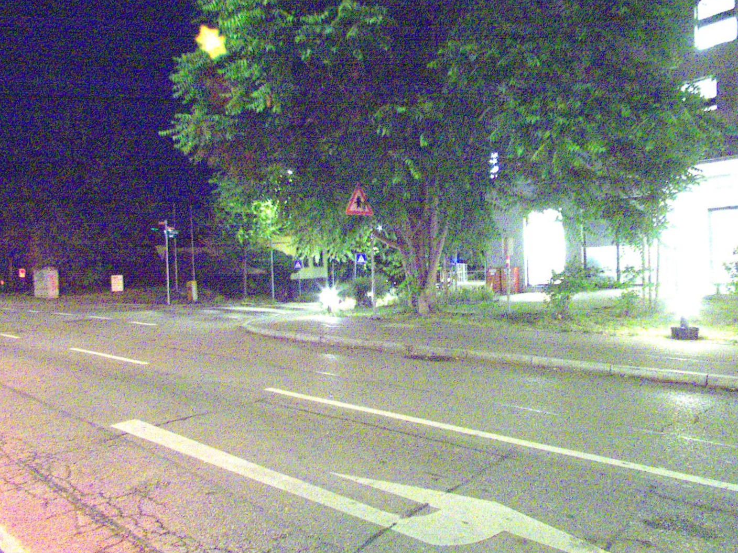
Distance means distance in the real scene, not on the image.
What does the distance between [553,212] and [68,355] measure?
11.0 metres

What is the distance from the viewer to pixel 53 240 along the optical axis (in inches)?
1150

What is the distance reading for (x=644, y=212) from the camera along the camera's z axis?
1007 cm

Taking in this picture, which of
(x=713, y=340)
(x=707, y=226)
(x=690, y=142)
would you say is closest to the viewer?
(x=713, y=340)

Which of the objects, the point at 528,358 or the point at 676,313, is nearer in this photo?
the point at 528,358

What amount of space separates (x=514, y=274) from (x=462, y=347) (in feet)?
53.8

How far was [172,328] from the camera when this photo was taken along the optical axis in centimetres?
1429

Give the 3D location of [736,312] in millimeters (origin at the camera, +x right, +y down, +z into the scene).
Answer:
(8264, 781, 11559)

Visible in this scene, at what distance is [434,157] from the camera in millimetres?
9649

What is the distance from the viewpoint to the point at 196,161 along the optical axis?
11.1 meters

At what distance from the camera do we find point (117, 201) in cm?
3255

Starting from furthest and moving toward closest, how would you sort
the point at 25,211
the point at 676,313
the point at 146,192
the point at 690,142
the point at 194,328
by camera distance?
the point at 146,192
the point at 25,211
the point at 194,328
the point at 676,313
the point at 690,142

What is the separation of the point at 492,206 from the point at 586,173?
9.97ft

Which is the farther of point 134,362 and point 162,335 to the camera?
point 162,335

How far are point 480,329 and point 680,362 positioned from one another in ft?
13.0

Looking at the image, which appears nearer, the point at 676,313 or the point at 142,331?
the point at 676,313

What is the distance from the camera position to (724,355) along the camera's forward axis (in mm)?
7075

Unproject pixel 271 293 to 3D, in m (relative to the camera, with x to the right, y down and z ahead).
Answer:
(-7.28, 1.23, 39.24)

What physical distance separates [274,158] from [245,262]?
68.0 feet

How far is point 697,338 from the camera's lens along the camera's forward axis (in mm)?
8382

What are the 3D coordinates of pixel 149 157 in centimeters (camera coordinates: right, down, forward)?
(-1324, -701, 3185)

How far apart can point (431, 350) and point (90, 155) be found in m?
29.7

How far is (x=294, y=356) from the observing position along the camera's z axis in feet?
29.4
